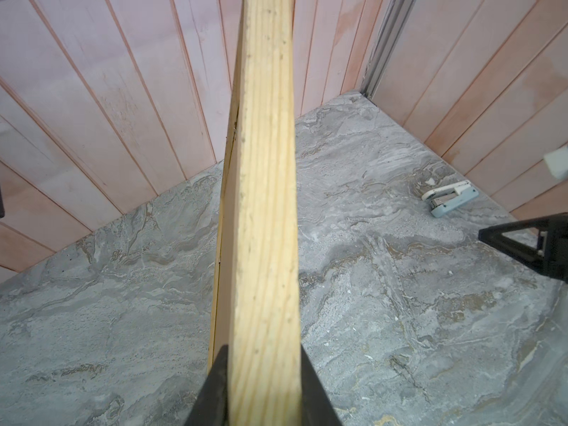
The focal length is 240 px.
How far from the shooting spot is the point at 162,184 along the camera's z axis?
48.4 cm

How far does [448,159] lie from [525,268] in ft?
0.927

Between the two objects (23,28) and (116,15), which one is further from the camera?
(116,15)

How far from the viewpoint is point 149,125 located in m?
0.386

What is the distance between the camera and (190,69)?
1.220 ft

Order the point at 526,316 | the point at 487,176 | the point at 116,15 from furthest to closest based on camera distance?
the point at 487,176 > the point at 526,316 > the point at 116,15

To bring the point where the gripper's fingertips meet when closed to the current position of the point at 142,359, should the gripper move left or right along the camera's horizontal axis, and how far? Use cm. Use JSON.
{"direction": "left", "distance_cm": 21.9}

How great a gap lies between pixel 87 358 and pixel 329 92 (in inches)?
28.89

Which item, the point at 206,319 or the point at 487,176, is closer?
the point at 206,319

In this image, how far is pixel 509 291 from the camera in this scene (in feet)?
1.563

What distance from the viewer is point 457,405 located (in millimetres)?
386

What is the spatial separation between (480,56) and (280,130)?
64.0 cm

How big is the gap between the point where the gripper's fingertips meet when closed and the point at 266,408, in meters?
0.029

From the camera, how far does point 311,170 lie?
22.05 inches

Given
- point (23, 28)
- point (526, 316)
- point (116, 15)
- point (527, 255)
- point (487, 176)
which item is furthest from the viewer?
point (487, 176)

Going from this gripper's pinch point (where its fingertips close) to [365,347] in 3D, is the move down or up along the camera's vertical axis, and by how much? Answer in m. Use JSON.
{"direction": "down", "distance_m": 0.155}

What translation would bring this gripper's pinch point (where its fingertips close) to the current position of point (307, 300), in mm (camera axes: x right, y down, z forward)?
(50, 92, 338)

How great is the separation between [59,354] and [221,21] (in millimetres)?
557

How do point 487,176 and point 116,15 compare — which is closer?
point 116,15

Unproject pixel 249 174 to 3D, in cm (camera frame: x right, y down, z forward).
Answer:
(-1.2, -1.2, 7.7)

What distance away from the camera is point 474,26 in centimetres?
50.7

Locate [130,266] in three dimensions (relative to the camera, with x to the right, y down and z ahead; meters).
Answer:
(-0.292, 0.095, 0.422)

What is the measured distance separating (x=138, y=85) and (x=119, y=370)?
414 mm

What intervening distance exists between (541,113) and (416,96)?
23.1 centimetres

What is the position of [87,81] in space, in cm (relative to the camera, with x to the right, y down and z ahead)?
(-25.8, -16.2, 29.2)

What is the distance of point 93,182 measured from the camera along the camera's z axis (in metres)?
0.383

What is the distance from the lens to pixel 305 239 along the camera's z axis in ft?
1.580
